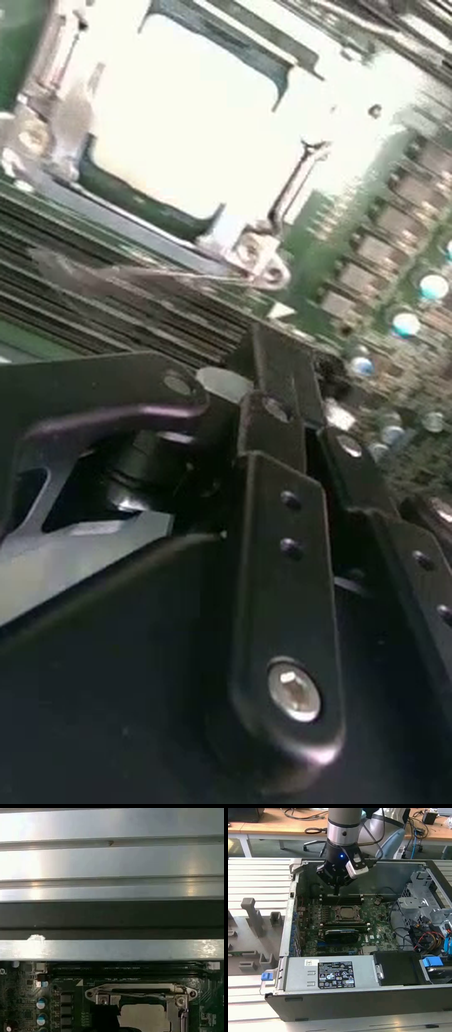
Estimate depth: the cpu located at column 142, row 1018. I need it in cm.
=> Its depth is about 22.1 cm.
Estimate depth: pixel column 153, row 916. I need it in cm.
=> Its depth is about 7.6 cm.
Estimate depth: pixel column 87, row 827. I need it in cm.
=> Its depth is about 25.3 cm.
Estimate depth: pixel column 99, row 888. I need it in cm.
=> Its depth is about 25.3 cm.
